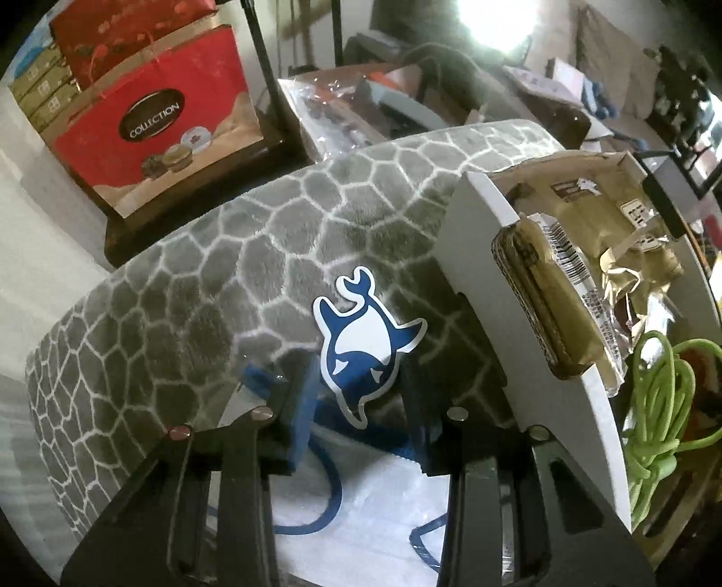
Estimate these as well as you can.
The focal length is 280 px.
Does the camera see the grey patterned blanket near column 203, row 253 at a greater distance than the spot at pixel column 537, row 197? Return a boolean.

True

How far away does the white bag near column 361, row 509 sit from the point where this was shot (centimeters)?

9.7

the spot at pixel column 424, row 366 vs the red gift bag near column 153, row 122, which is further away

red gift bag near column 153, row 122

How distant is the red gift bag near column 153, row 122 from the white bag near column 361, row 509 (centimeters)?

50.9

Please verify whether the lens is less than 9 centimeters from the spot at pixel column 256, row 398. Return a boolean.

False

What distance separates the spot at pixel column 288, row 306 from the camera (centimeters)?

13.3

